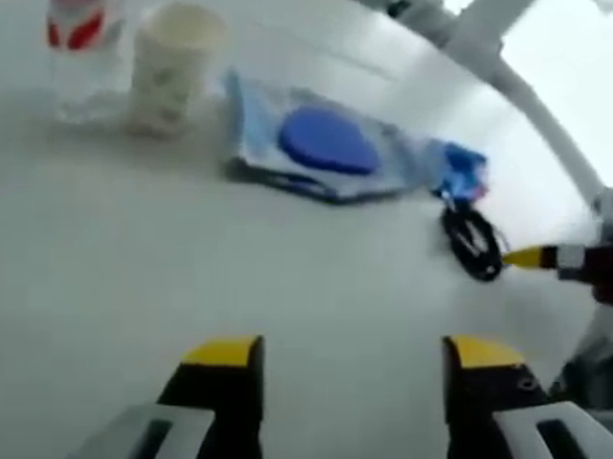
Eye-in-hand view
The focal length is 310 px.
<question>how much deeper in the frame is the spot at pixel (470, 302) than the spot at pixel (125, 347)
(in cm) Leave out the unit.</question>
<answer>14.0</answer>
<question>how much deeper in the frame is the spot at pixel (285, 150) than the spot at pixel (222, 286)
(in cm) Leave out the unit.</question>
<answer>7.2</answer>
<question>In terms of distance to the camera, which is greater: the spot at pixel (311, 168) or the paper cup @ (173, 67)?</question>
<answer>spot at pixel (311, 168)</answer>
<question>Now find how far the paper cup @ (173, 67) is from the spot at pixel (222, 286). (in cm) Leave out the unit.</question>
<answer>13.2</answer>
